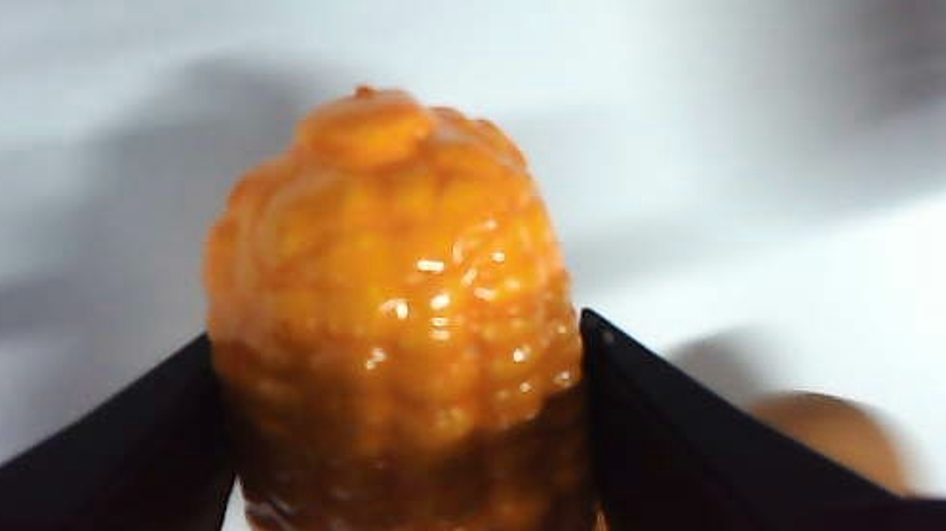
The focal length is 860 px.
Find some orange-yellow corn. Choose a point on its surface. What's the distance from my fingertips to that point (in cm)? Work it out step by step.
Where the fingertips would meet: at (412, 341), depth ≈ 13.3 cm
Orange-yellow corn: at (389, 282), depth ≈ 9.3 cm
Ahead = object depth − fingertip depth = 9.3 − 13.3 = -4.0 cm
Right of the fingertips ≈ -0.2 cm
Down from the fingertips ≈ -1.4 cm
Straight-line distance = √(ahead² + right² + down²) = √((-4.0)² + (-0.2)² + (-1.4)²) = 4.2 cm
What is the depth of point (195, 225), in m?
0.18
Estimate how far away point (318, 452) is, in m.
0.10
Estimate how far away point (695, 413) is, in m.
0.10
